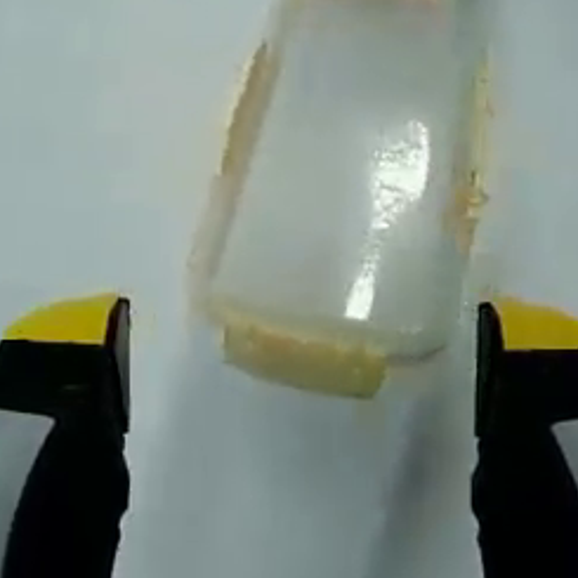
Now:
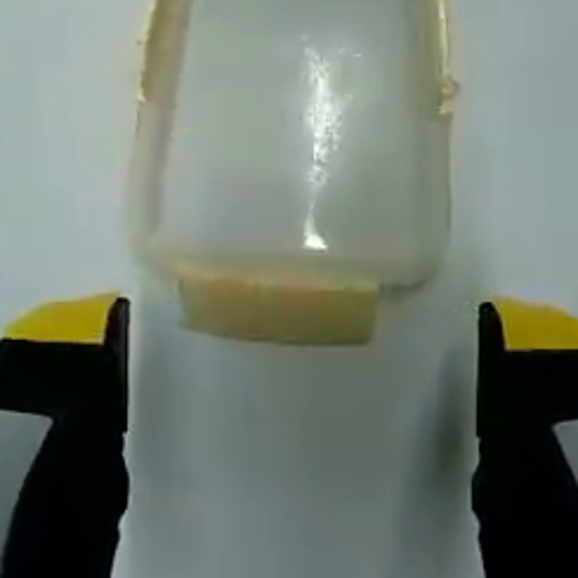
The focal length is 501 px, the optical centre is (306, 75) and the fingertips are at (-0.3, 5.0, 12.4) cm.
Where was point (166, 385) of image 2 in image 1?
[199, 411]
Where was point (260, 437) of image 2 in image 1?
[270, 465]
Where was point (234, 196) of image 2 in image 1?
[283, 263]
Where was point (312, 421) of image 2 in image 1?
[316, 457]
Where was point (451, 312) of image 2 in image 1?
[451, 382]
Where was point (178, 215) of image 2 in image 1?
[234, 273]
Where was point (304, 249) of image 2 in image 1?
[332, 314]
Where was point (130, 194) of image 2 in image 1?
[198, 252]
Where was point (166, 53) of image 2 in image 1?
[244, 138]
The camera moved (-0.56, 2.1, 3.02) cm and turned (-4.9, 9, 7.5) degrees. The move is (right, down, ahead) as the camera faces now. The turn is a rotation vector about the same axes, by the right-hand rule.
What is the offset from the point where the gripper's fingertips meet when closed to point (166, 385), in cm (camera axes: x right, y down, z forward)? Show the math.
Same point in image 1: (199, 411)
Lens distortion: too large to triangulate
Estimated depth ~ 14.0 cm
Right of the camera ~ -4.7 cm
Down from the camera ~ 10.4 cm
Offset = (right, down, depth) - fingertips = (-4.7, 10.4, 14.0) - (-0.3, 5.0, 12.4) = (-4.4, 5.4, 1.6) cm
Between the fingers? no
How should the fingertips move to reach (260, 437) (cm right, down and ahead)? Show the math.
Same point in image 1: (270, 465)
Lens distortion: too large to triangulate
Estimated depth ~ 13.2 cm
Right of the camera ~ -1.5 cm
Down from the camera ~ 11.9 cm
Offset = (right, down, depth) - fingertips = (-1.5, 11.9, 13.2) - (-0.3, 5.0, 12.4) = (-1.2, 6.9, 0.8) cm
Between the fingers? no
